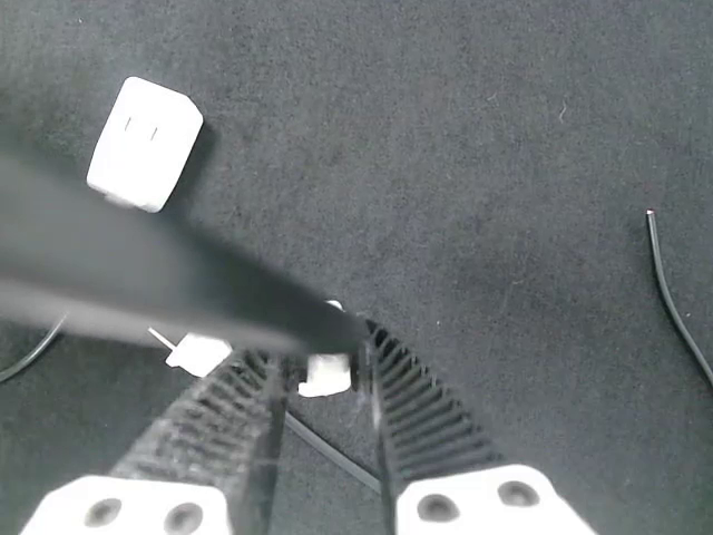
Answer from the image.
Is it more than 5.6 cm from the camera to point (406, 448)?
A. Yes B. No
-> A
Is it more than 11 cm from the camera to point (691, 420)?
A. Yes B. No
-> A
Is it more than 48 cm from the camera to the white outlet socket at (145, 145)?
A. No B. Yes
-> A
Is it more than 50 cm from the camera to point (445, 293)?
A. No B. Yes
-> A
Is it more than 60 cm from the camera to point (233, 37)?
A. No B. Yes
-> A
Is it more than 10 cm from the camera to point (248, 205)?
A. No B. Yes
-> B
